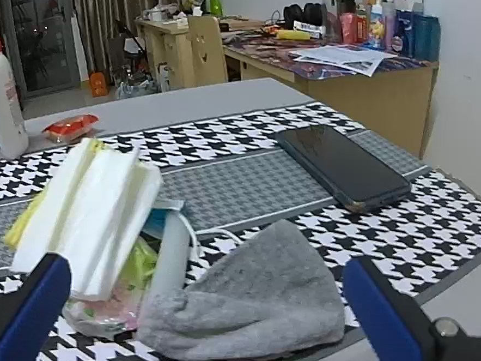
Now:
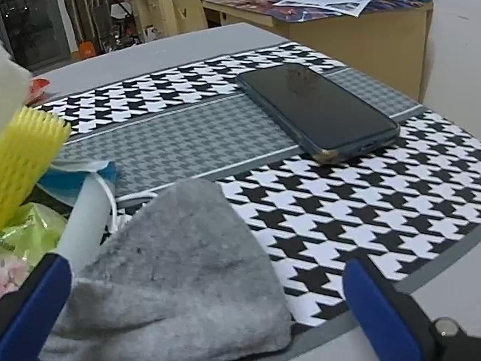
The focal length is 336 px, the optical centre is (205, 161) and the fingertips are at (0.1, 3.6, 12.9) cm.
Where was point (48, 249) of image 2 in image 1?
[146, 271]
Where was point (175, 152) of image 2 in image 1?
[234, 197]
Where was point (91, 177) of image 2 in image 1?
[173, 214]
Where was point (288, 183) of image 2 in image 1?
[328, 226]
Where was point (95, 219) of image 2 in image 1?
[180, 249]
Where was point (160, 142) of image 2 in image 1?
[219, 188]
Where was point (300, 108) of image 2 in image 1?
[333, 166]
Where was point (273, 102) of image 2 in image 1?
[310, 159]
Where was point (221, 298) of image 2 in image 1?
[300, 304]
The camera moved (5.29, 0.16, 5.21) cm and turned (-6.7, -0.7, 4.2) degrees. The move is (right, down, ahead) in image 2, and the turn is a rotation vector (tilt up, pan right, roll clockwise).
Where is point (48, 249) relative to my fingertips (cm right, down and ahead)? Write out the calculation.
Same point in image 1: (146, 271)
Lens distortion: too large to triangulate
Estimated depth ≈ 16.1 cm
Right of the camera ≈ -8.4 cm
Down from the camera ≈ 4.7 cm
Offset = (right, down, depth) − fingertips = (-8.4, 4.7, 16.1) − (0.1, 3.6, 12.9) = (-8.5, 1.1, 3.2) cm
Is that point where the fingertips would close? no
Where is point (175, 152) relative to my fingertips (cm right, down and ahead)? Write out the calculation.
Same point in image 1: (234, 197)
Lens distortion: small
Without the rotation = (234, 197) rotated by (6.7, 0.7, -4.2) degrees = (239, 155)
Shift in x = 239 − 175 = 64 px
Pixels from centre = 239 − 205 = 34 px
Depth = (focal length × move right − pixels from centre × move ahead) / shift = (336 × 5.29 − 34 × 5.21) / 64 = (1777.44 − 177.14) / 64 = 1600.3 / 64 = 25.0 cm
Right of the camera = (x − centre x) × depth / focal length = (175 − 205) × 25.0 / 336 = -2.2 cm
Down from the camera = (y − centre y) × depth / focal length = (152 − 161) × 25.0 / 336 = -0.7 cm
Offset = (right, down, depth) − fingertips = (-2.2, -0.7, 25.0) − (0.1, 3.6, 12.9) = (-2.3, -4.3, 12.1) cm
Is that point where the fingertips would close? no
